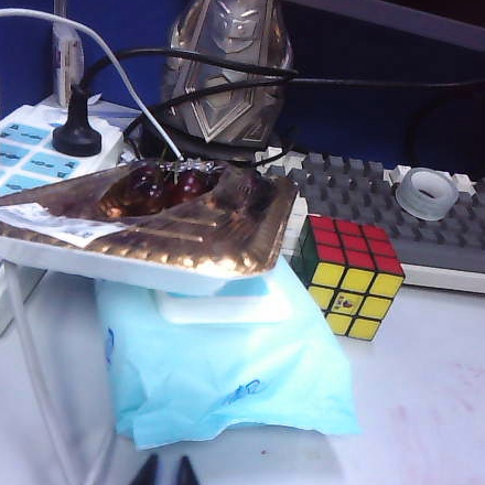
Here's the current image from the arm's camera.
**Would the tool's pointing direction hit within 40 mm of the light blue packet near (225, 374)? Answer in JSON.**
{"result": false}

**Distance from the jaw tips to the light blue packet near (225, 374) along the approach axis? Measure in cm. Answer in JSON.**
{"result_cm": 11.0}

